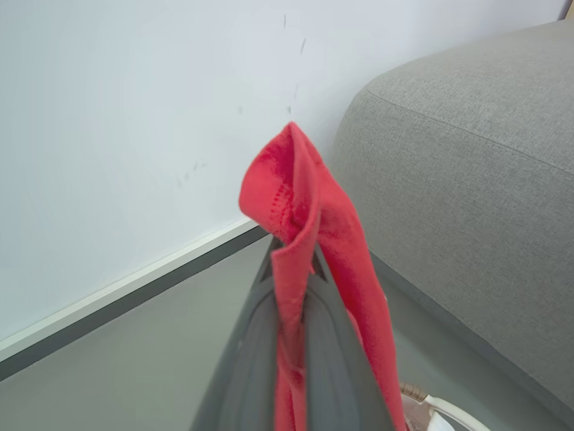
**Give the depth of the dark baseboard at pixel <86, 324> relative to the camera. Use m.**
0.442 meters.

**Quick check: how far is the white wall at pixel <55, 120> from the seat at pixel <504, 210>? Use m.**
0.475 meters.

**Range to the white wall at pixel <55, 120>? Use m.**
0.305 meters.

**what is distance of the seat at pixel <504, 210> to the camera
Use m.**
0.278 meters.

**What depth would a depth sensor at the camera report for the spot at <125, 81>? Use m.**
0.329 meters.

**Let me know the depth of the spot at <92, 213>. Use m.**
0.379 meters.

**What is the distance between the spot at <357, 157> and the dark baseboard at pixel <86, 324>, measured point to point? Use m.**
0.489 meters.

